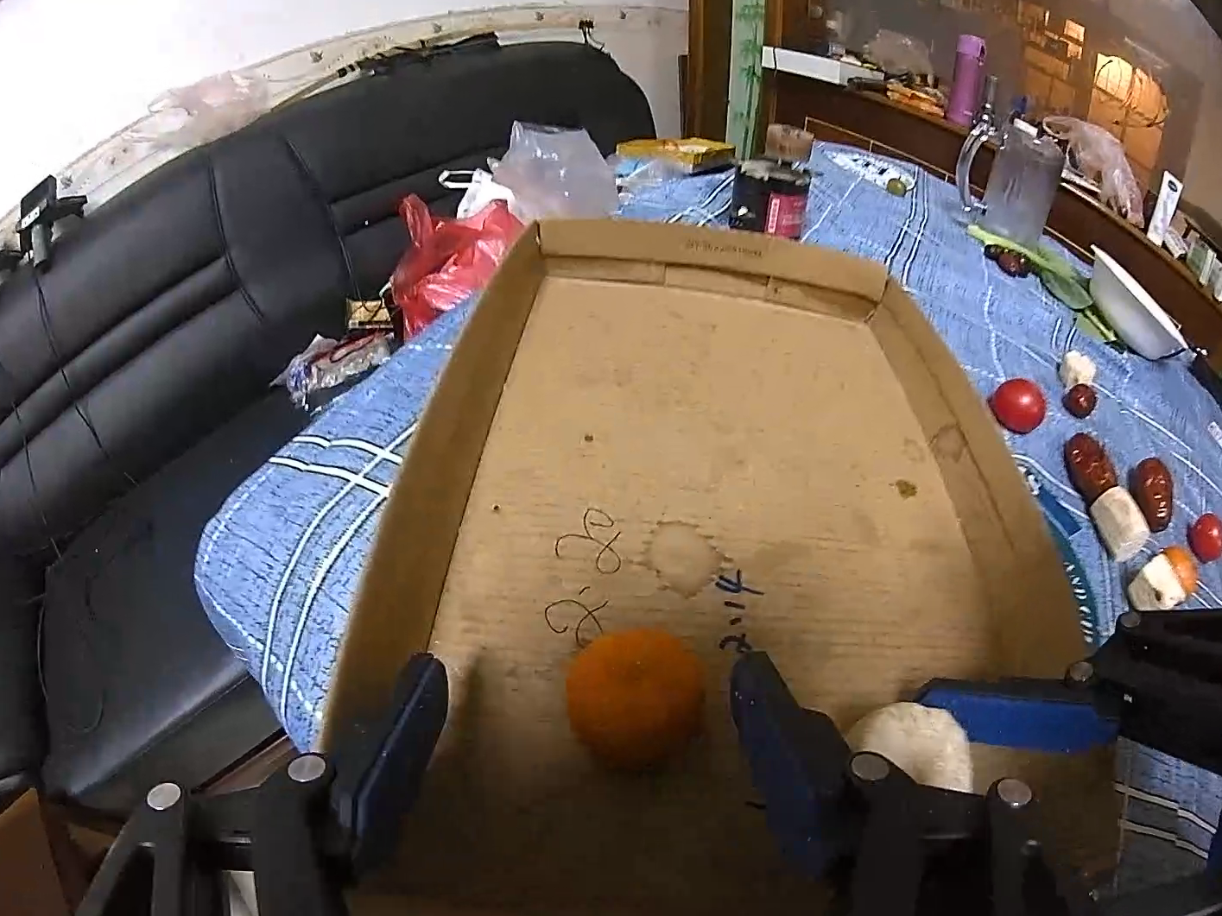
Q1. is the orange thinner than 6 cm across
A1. yes

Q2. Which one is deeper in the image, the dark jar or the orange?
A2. dark jar

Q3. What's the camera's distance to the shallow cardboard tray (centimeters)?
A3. 25.4

